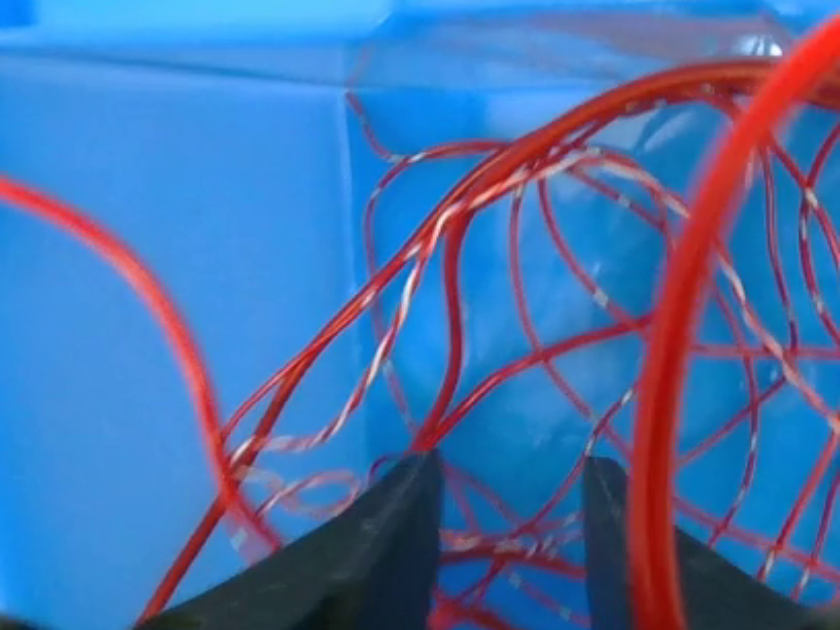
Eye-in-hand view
[INFO] the blue bin near (157, 81) fingertip range: 9 centimeters
